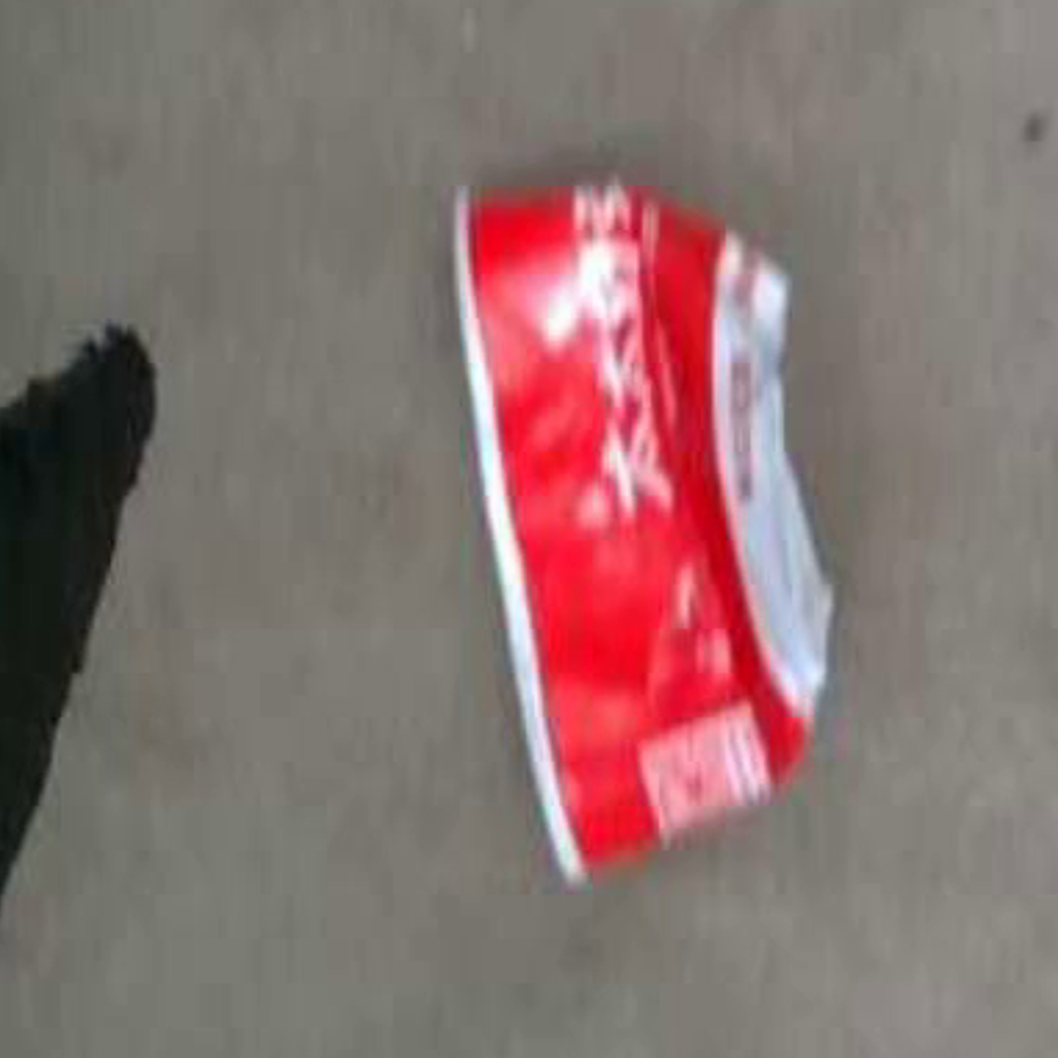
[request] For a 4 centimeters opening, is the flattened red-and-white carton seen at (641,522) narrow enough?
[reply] no
